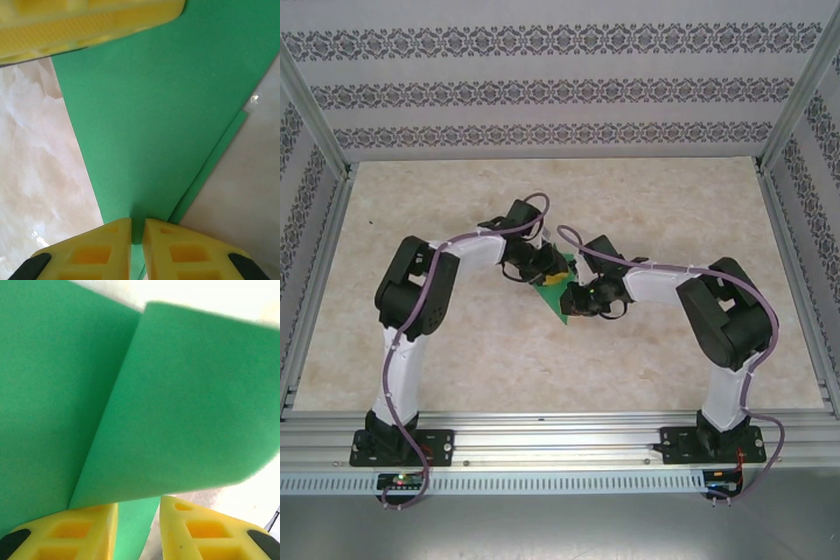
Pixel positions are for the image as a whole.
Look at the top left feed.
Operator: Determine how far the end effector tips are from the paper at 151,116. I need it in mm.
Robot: 46 millimeters
